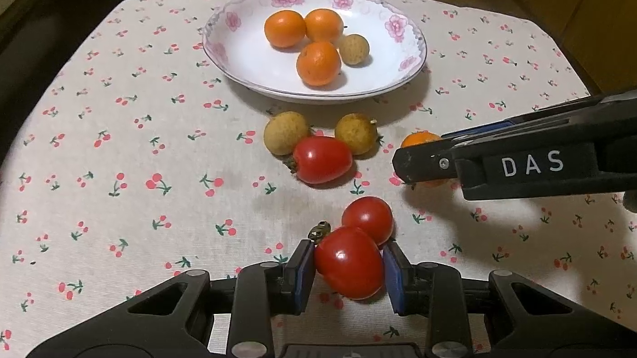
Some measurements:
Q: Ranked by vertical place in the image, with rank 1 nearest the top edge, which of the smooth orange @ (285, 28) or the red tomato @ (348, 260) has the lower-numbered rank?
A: the smooth orange
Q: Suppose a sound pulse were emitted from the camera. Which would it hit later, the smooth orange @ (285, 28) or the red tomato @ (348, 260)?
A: the smooth orange
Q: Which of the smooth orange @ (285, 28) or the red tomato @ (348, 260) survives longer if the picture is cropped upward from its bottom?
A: the smooth orange
